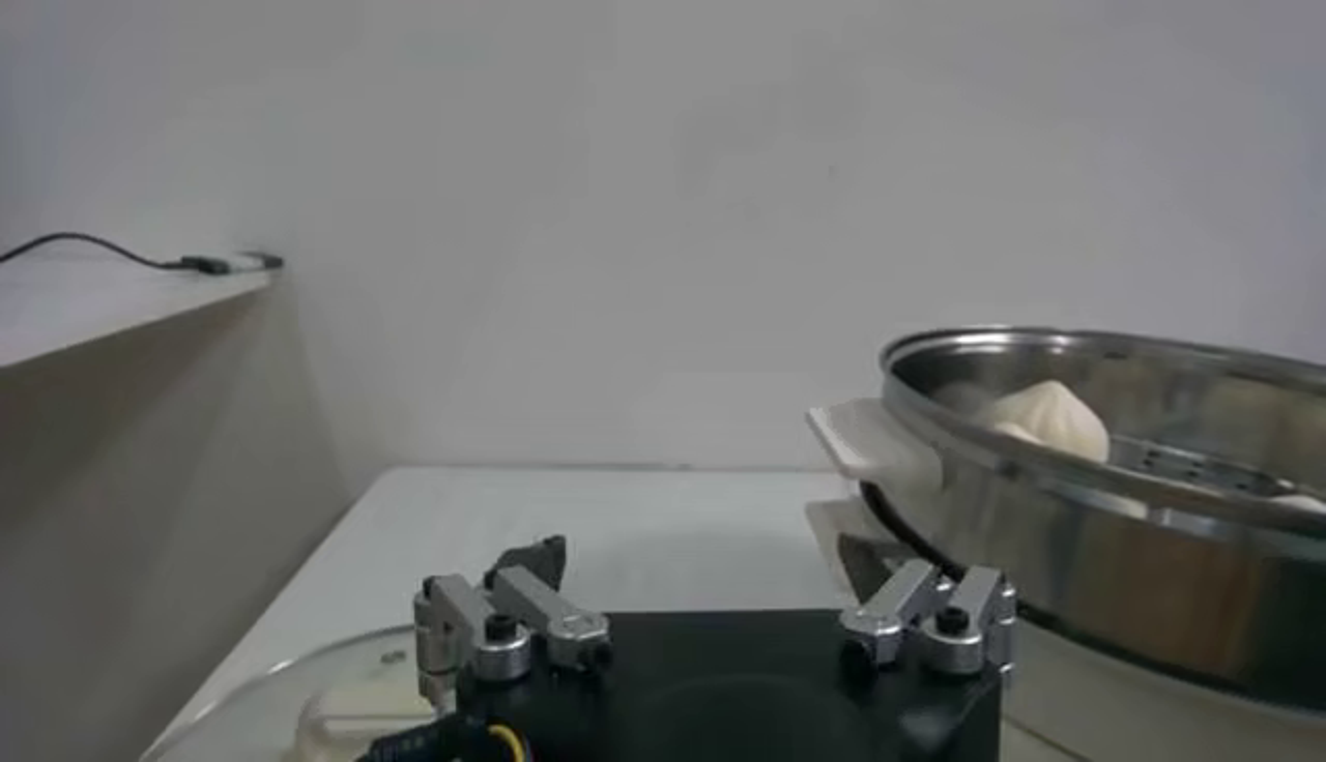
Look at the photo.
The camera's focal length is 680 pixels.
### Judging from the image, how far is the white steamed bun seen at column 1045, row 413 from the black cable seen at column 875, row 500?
0.139 meters

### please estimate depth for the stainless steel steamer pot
0.237 meters

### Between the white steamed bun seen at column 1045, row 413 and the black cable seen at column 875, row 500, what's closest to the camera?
The black cable

